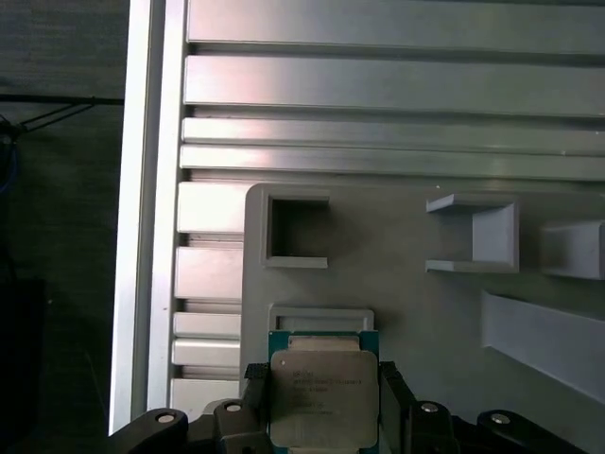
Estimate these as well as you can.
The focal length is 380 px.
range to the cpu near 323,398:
14.7 centimetres.
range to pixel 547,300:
22.0 centimetres.
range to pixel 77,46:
112.8 centimetres.
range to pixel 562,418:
21.7 centimetres.
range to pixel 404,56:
23.7 centimetres.
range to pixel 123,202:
23.1 centimetres.
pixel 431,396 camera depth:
21.7 centimetres.
